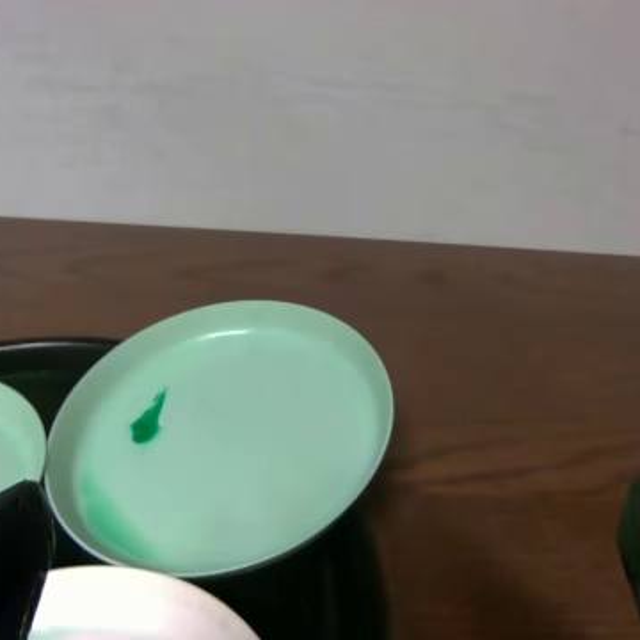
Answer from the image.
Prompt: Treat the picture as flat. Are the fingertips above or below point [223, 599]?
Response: Above.

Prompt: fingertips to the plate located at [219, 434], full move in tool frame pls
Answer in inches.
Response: 2.3 in left, 4.8 in down, 7.6 in forward.

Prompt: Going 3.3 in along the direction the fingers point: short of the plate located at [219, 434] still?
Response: Yes

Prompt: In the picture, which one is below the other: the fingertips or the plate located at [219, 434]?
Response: The fingertips.

